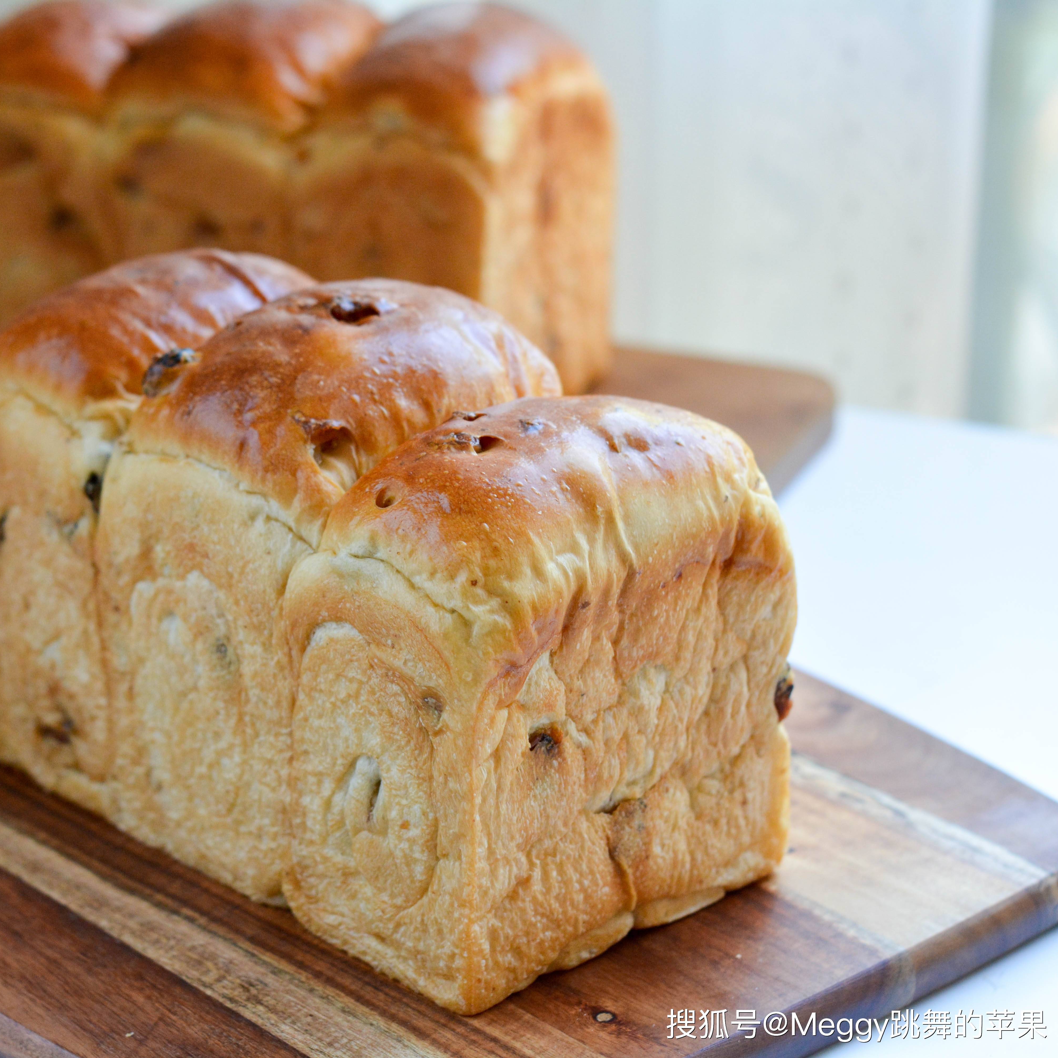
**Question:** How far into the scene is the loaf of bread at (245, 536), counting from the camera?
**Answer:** approximately 50.6 cm

